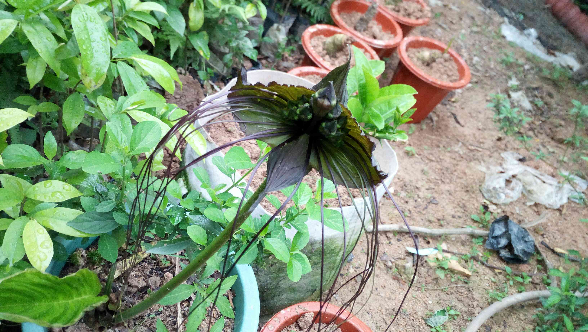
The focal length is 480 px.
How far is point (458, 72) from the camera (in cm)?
137.4
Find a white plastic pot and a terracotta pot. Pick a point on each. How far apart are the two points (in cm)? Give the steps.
White plastic pot: pixel (333, 239), depth ≈ 73.7 cm
Terracotta pot: pixel (425, 80), depth ≈ 127.0 cm
Difference across the image ≈ 44.2 cm
Depth difference = 127.0 − 73.7 = 53.3 cm
Distance = √(difference across the image² + depth difference²) = √(44.2² + 53.3²) = 69.2 cm
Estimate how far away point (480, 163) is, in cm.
128.5
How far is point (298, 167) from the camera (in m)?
0.42
